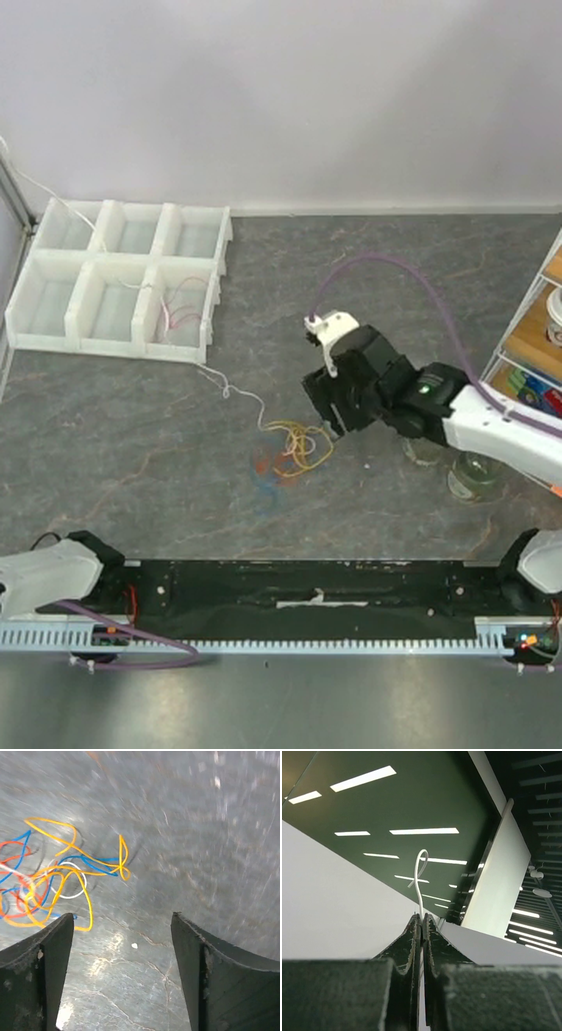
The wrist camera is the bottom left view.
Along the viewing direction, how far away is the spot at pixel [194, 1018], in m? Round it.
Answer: About 0.10 metres.
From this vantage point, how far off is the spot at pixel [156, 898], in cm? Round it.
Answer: Estimated at 26 centimetres.
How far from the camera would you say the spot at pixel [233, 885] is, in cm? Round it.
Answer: About 27 centimetres.
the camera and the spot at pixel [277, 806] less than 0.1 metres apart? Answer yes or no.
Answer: no
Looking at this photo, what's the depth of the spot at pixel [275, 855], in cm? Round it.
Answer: 27 centimetres from the camera.
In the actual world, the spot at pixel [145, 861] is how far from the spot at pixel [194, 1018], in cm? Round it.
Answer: Close to 18 centimetres.
